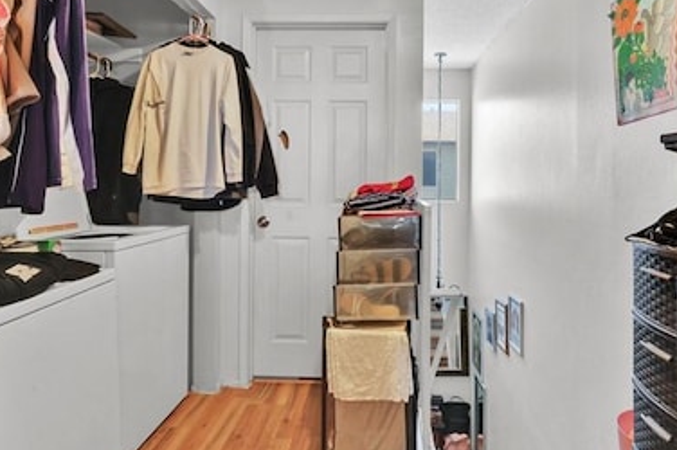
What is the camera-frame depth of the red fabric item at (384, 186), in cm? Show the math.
Edge pixels: (353, 193), (415, 182)
Real size across the line of sight ≈ 28.2 cm
Apparent size = √((415 - 353)² + (193 - 182)²) = 63 px
Focal length ≈ 490 px
Depth = focal length × real size / apparent size = 490 × 28.2 / 63 = 219.3 cm
